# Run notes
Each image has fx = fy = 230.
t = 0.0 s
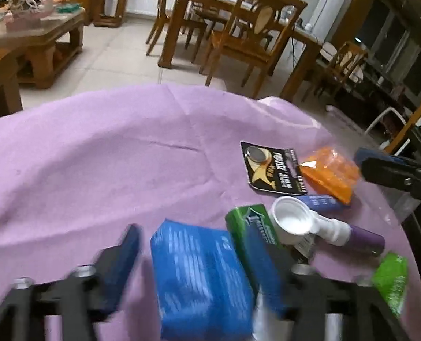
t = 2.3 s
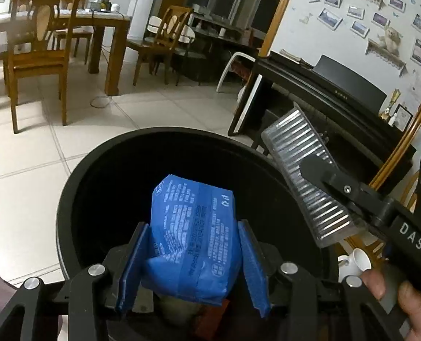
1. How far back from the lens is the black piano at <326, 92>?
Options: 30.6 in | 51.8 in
51.8 in
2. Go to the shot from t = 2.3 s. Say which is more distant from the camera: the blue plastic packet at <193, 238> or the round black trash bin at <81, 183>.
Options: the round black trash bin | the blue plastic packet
the round black trash bin
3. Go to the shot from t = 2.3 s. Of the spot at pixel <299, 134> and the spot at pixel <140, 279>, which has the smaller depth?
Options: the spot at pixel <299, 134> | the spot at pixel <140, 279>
the spot at pixel <140, 279>
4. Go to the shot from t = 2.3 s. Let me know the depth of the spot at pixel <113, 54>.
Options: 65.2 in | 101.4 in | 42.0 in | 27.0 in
65.2 in
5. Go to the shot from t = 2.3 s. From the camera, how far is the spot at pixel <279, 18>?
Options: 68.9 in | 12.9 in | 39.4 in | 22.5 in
68.9 in
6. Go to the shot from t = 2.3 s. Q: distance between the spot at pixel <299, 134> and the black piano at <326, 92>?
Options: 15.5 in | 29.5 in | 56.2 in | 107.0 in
56.2 in
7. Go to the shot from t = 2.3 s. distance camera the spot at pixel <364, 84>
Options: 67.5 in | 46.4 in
46.4 in
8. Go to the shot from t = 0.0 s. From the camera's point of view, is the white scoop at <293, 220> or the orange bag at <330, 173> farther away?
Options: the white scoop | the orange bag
the orange bag
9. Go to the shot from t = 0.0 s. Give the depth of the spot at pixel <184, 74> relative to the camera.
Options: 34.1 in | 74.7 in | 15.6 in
74.7 in
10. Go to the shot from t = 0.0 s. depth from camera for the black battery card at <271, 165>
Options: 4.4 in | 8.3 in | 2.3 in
8.3 in
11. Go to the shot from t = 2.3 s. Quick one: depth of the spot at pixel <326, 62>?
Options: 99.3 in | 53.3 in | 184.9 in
53.3 in
